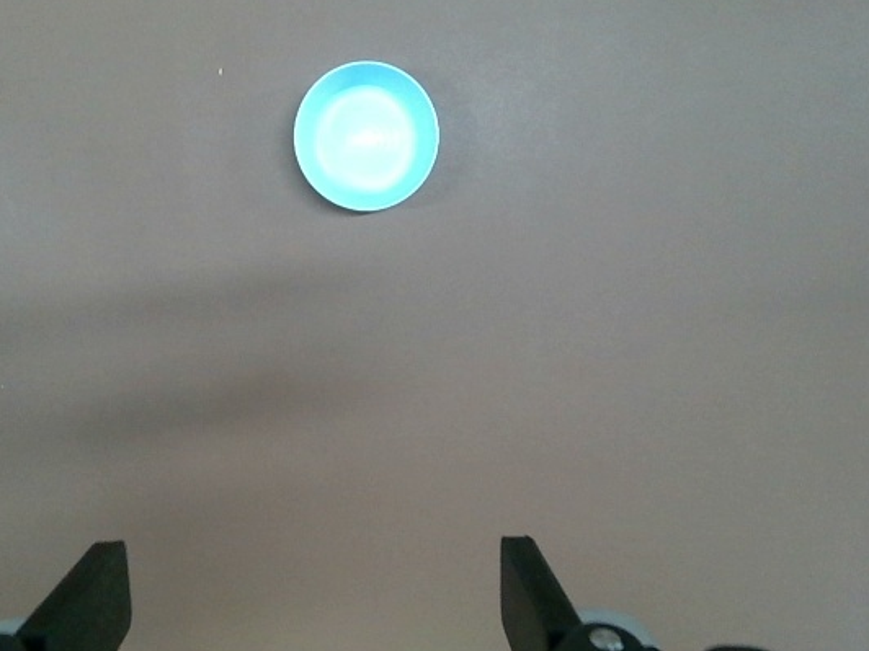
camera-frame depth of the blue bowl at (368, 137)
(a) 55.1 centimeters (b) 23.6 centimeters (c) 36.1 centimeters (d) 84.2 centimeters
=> a
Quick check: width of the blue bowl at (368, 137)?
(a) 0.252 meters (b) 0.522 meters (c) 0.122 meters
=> c
